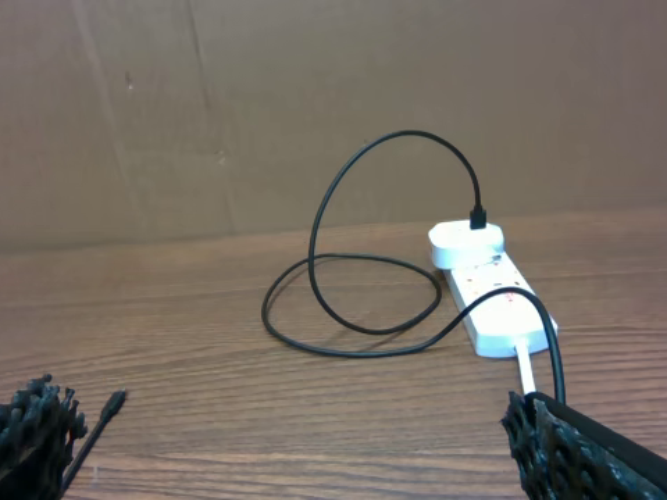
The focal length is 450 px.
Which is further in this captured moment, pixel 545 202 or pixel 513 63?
pixel 545 202

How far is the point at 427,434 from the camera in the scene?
312mm

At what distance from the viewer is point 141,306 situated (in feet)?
1.609

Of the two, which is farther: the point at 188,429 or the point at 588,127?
the point at 588,127

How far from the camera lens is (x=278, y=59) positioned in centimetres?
54.7

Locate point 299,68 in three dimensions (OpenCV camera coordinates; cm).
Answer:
(-4.3, -22.3, 55.1)

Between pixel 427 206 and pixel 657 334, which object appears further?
pixel 427 206

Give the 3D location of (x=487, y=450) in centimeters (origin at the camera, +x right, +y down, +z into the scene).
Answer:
(9.8, 12.9, 29.7)

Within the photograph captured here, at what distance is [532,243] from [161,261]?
0.465 m

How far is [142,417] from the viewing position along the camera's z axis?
0.342m

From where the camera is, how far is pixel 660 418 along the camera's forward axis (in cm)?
31.0

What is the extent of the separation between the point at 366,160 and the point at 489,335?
309 millimetres

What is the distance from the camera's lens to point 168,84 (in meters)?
0.562

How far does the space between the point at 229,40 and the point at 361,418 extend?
1.497 feet

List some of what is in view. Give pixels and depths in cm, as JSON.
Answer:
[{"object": "brown cardboard wall", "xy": [275, 96], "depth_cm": 56.6}]

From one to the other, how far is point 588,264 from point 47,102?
0.690 m

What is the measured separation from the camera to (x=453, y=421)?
319mm

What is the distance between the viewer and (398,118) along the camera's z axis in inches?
22.66
